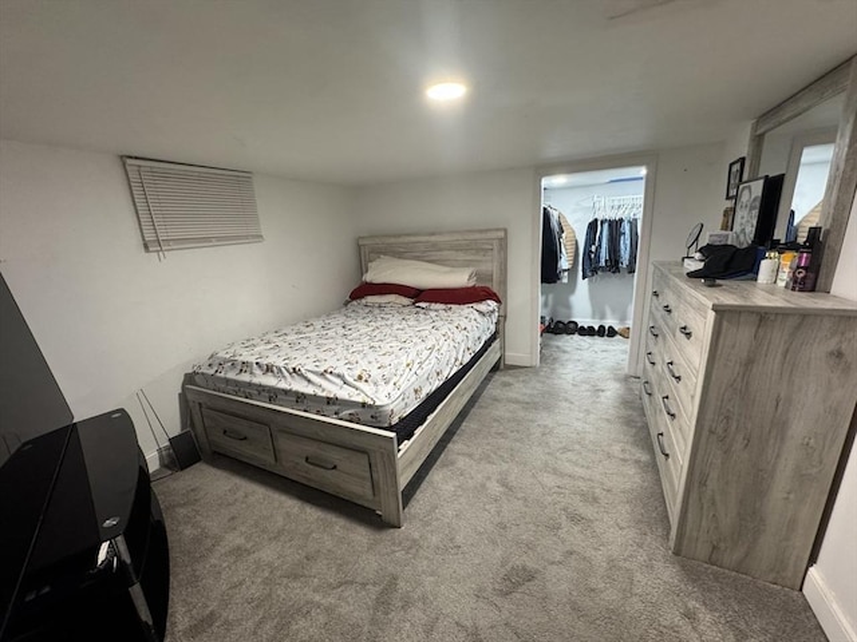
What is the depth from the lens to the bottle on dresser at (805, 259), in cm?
133.7
